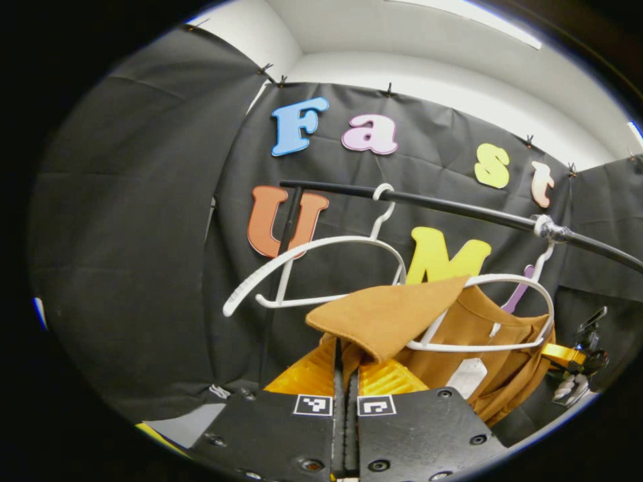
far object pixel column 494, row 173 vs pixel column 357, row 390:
pixel column 494, row 173
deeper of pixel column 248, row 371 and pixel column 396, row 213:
pixel column 248, row 371
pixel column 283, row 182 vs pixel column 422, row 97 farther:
pixel column 422, row 97
